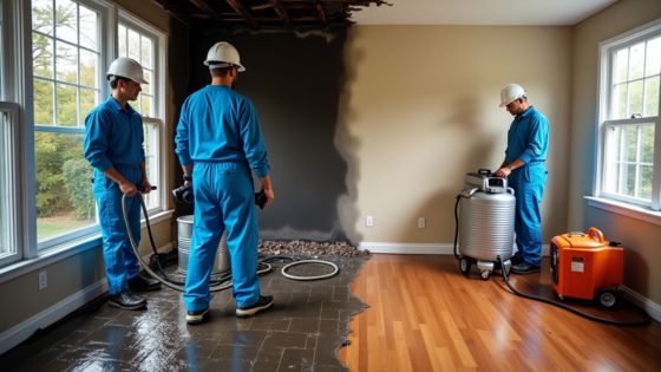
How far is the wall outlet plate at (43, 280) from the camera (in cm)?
274.0
